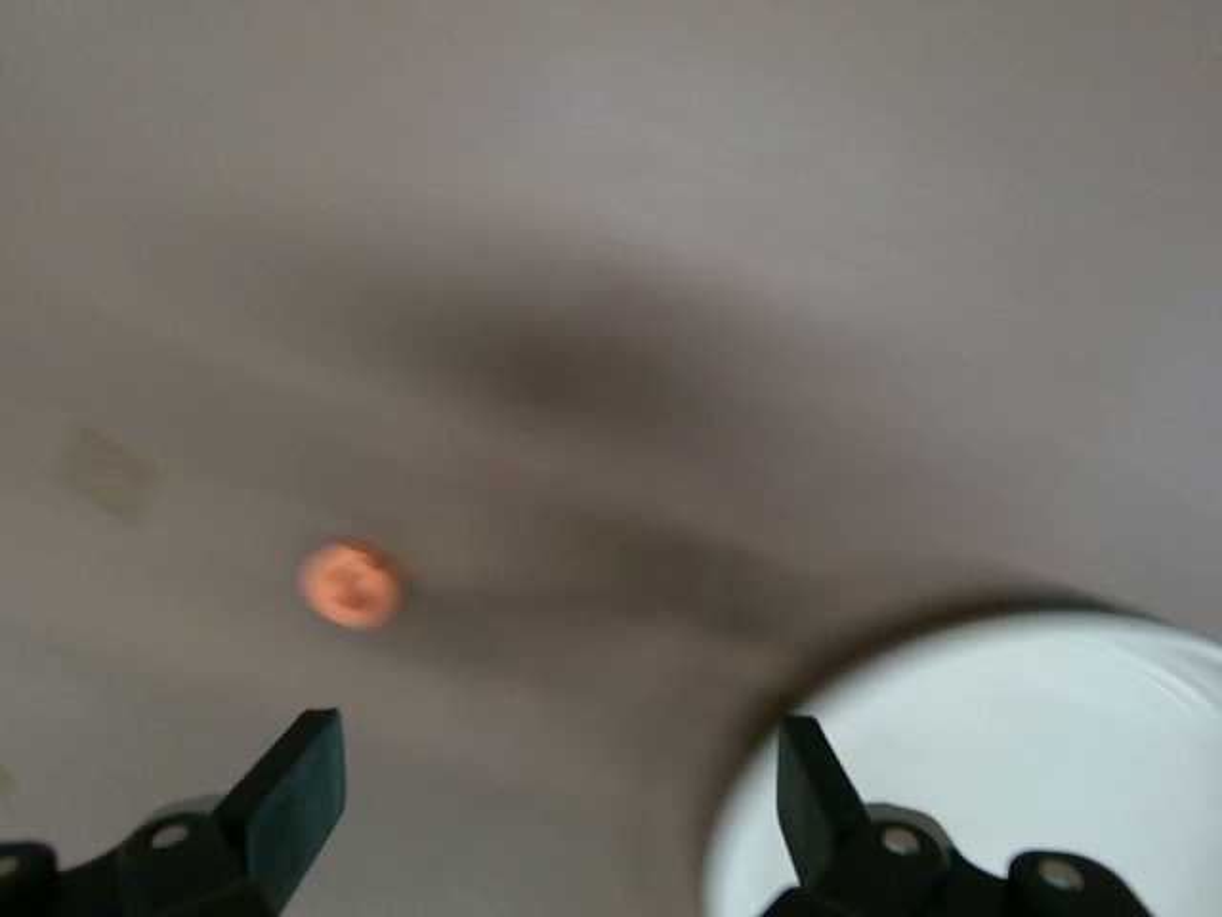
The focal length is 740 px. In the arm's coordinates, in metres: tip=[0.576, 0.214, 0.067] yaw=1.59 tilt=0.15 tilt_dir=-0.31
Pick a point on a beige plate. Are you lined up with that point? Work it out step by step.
Beige plate: pixel (993, 767)
Spot straight below the gripper: (590, 591)
Error right in the picture ≈ 0.131 m
Error up in the picture ≈ -0.060 m
Picture right, in the arm's axes = (cos(yaw), sin(yaw)) = (cos(1.59), sin(1.59)) = (-0.019, 1.000)
Picture up, in the arm's axes = (-sin(yaw), cos(yaw)) = (-1.000, -0.019)
Move = error right · picture right + error up · picture up = 0.131 · (-0.019, 1.000) + (-0.060) · (-1.000, -0.019) = (0.058, 0.132) m
Target = tip + move = (0.576, 0.214) + (0.058, 0.132) = (0.634, 0.346) m
Distance to move = √(0.058² + 0.132²) = 0.144 m
Lined up (within 0.02 m)? 0.144 ≥ 0.02, so no
